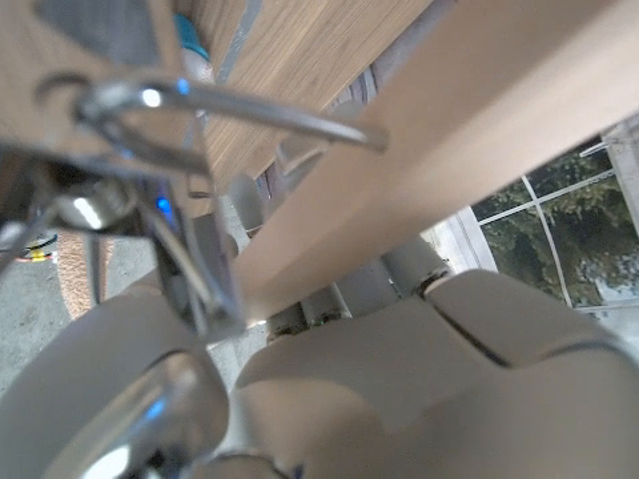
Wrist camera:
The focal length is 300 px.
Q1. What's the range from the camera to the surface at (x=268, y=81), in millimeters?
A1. The depth is 500 mm.

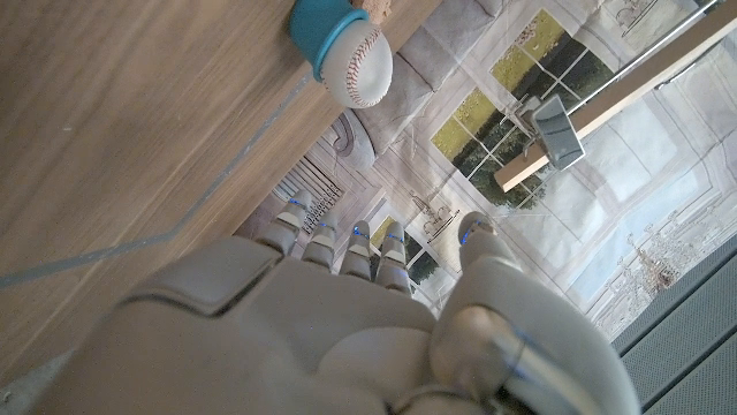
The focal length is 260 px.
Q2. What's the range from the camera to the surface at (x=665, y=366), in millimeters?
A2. The depth is 1129 mm.

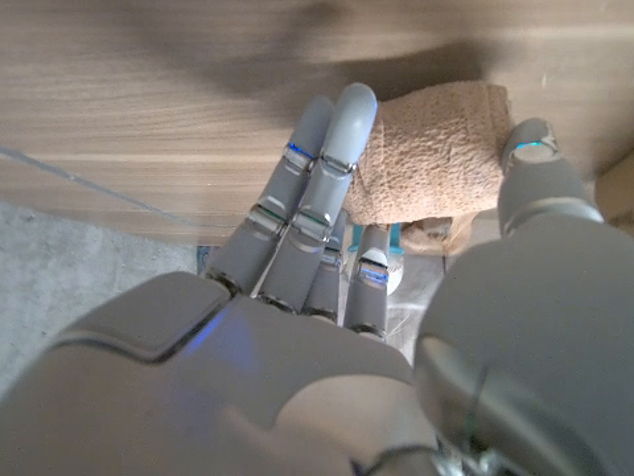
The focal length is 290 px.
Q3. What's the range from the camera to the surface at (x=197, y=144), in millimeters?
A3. The depth is 223 mm.

